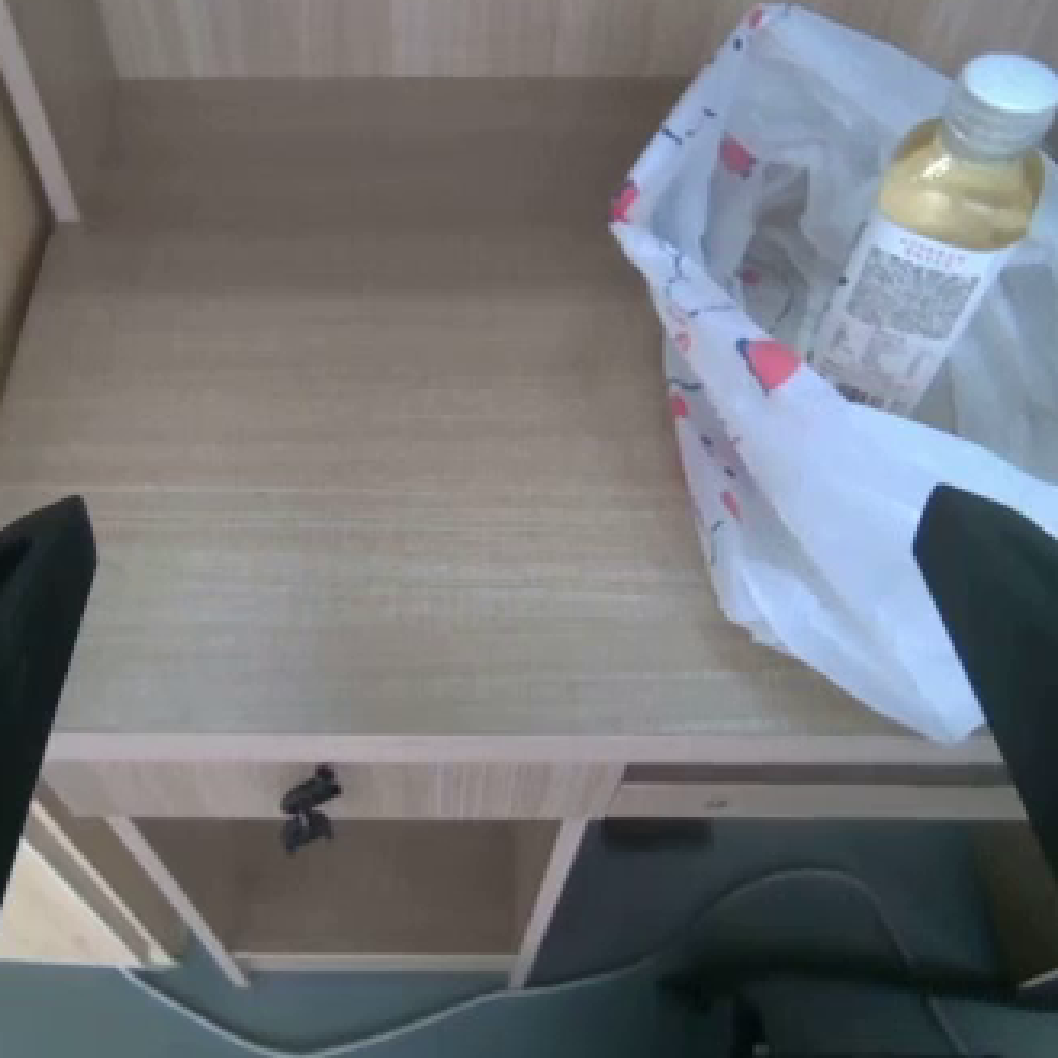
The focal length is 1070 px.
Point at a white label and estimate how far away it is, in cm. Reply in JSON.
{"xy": [911, 284], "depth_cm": 45.6}
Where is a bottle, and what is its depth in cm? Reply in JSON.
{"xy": [963, 184], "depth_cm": 42.2}
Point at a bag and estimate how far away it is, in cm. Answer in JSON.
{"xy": [741, 207], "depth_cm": 57.1}
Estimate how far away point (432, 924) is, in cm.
99.6
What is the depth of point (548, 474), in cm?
52.1
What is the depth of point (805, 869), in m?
1.14
